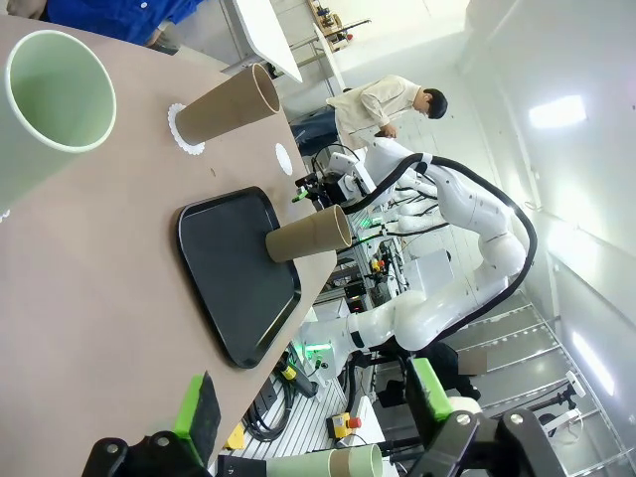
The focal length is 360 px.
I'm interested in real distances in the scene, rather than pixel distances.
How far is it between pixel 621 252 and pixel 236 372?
3301 mm

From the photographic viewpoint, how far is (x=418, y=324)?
91.5 cm

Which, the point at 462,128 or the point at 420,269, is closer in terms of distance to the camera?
the point at 420,269

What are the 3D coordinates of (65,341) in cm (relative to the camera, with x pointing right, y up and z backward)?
(-22.9, -9.1, -26.2)

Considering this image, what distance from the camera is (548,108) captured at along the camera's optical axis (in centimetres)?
285.6

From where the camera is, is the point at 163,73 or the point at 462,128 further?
the point at 462,128

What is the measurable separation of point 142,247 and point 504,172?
506.4cm

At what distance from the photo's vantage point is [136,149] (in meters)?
0.428

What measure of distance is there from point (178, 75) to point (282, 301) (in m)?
0.479

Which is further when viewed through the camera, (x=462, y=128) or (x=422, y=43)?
(x=462, y=128)

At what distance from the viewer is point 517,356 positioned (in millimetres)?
3657

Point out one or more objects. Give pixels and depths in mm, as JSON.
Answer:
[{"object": "bare coaster", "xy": [284, 157], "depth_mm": 985}]

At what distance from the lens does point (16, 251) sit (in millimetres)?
236

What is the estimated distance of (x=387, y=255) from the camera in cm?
286.8

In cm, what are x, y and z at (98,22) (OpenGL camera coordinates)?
(-41.2, 41.4, -50.0)

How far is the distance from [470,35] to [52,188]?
4662mm

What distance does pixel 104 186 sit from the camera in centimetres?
36.1

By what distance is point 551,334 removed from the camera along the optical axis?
3.777m
